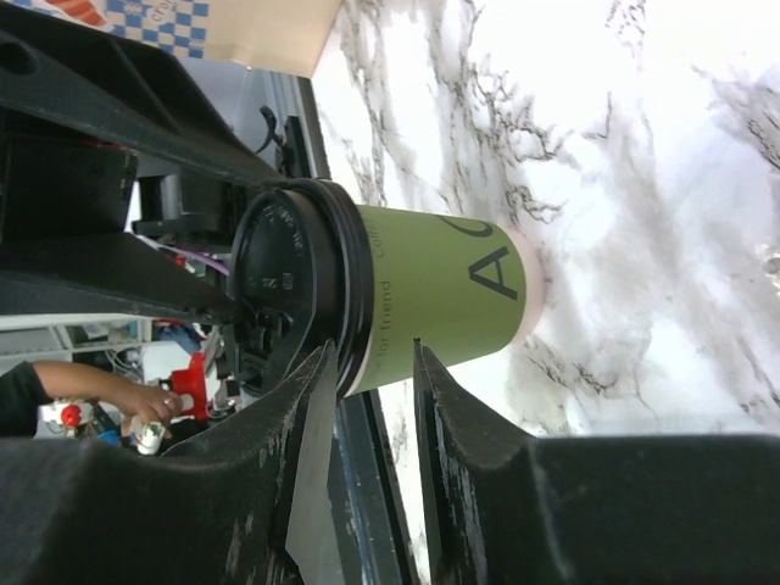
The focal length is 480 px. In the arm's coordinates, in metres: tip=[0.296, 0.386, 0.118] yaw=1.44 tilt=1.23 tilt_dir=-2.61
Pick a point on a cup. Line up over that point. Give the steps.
Cup: at (369, 279)
Where the gripper would land: (591, 334)
Gap right in the image ≈ -0.009 m
Gap up in the image ≈ 0.024 m
Image right, in the arm's axes = (cos(yaw), sin(yaw)) = (cos(1.44), sin(1.44)) = (0.130, 0.991)
Image up, in the arm's axes = (-sin(yaw), cos(yaw)) = (-0.991, 0.130)
Move = gap right * image right + gap up * image up = -0.009 * (0.130, 0.991) + 0.024 * (-0.991, 0.130) = (-0.025, -0.006) m
Target = tip + move = (0.296, 0.386) + (-0.025, -0.006) = (0.271, 0.380) m
Length of the move = sqrt((-0.025)^2 + (-0.006)^2) = 0.026 m
Already lined up (within 0.02 m)? 0.026 >= 0.02, so no
